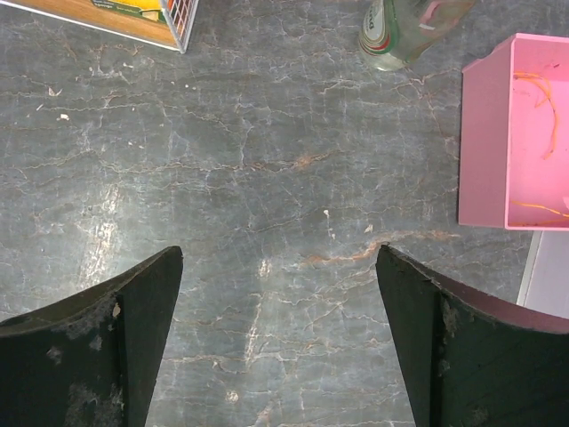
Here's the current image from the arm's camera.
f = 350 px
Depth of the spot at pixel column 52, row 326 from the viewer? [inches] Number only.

2.8

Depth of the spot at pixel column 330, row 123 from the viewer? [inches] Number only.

13.9

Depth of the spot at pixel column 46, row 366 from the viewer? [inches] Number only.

2.6

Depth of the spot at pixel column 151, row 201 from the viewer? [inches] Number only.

13.2

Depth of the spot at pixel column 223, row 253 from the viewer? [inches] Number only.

13.5

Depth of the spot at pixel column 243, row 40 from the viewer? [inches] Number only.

13.4

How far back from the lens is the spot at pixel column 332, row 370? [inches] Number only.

14.1

